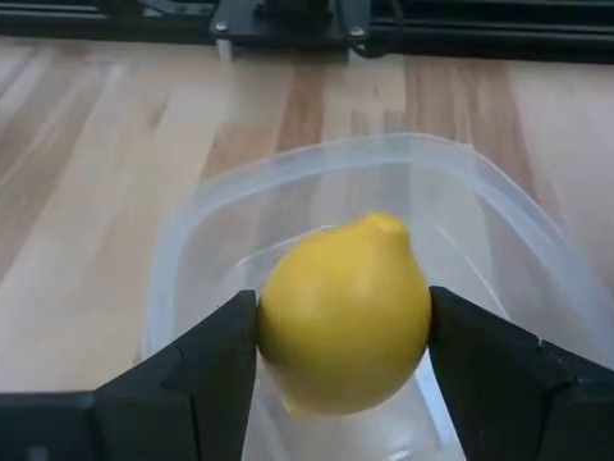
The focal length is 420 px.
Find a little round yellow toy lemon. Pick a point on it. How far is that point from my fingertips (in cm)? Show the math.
Where the fingertips would meet: pixel (343, 304), depth ≈ 10.9 cm
Little round yellow toy lemon: pixel (344, 311), depth ≈ 9.1 cm
Forward = object depth − fingertip depth = 9.1 − 10.9 = -1.8 cm
Right of the fingertips ≈ -0.1 cm
Down from the fingertips ≈ -0.1 cm
Total distance = √(forward² + right² + down²) = √((-1.8)² + (-0.1)² + (-0.1)²) = 1.8 cm
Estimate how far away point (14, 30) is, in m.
0.364
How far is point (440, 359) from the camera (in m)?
0.093
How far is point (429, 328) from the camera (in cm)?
10.0
